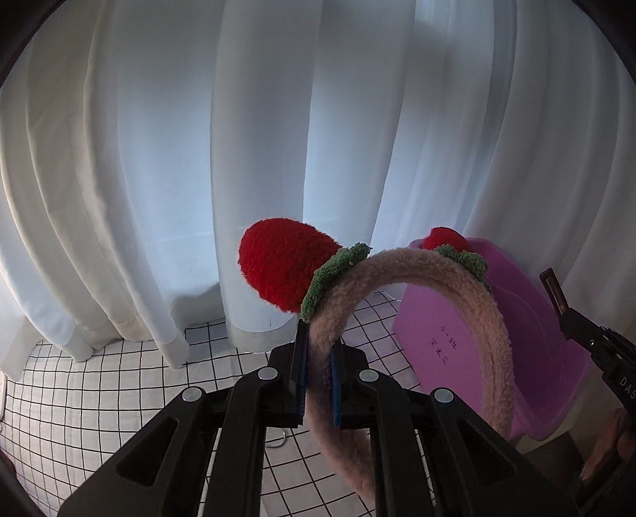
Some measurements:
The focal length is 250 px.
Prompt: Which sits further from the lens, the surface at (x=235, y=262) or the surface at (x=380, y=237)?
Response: The surface at (x=380, y=237).

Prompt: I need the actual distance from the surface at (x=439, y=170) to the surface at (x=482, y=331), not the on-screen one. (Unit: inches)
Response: 12.0 inches.

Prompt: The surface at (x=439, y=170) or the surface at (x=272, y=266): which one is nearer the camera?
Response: The surface at (x=272, y=266).

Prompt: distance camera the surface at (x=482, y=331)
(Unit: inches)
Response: 5.5 inches.

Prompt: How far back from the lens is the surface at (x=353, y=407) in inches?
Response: 2.8 inches.

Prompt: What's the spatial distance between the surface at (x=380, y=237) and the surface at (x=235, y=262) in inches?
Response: 10.8 inches.

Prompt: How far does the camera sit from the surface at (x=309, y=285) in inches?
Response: 4.7 inches.

